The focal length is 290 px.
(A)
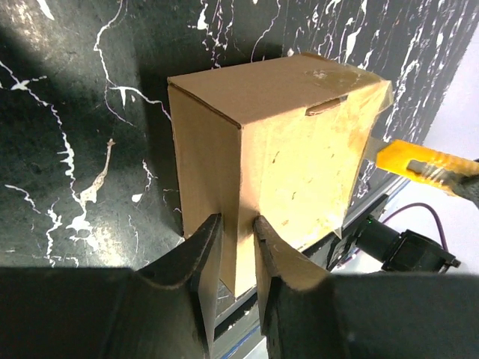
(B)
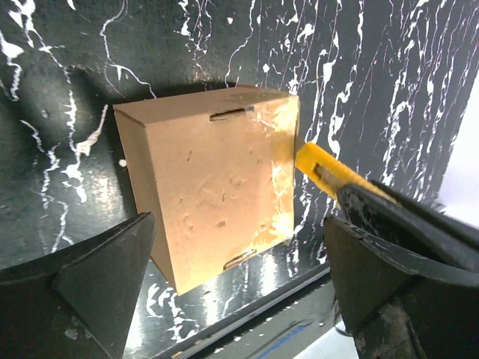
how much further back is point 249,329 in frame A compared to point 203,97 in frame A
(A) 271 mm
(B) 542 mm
(A)
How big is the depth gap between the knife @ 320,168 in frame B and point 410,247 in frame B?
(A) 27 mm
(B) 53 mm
(B)
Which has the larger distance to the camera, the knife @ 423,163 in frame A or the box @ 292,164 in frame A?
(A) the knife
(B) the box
(A)
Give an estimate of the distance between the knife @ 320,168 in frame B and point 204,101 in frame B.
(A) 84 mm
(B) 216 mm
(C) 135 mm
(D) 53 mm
(A)
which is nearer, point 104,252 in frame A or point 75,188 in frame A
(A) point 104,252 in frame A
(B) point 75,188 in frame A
(B)
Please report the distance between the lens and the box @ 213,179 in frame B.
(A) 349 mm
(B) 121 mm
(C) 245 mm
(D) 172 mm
(D)
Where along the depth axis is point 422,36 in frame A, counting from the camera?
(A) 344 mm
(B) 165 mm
(A)
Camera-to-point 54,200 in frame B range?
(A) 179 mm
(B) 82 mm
(A)
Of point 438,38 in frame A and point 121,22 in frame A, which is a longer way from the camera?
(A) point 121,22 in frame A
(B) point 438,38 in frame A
(B)
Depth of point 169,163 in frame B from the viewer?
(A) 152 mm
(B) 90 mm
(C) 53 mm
(A)
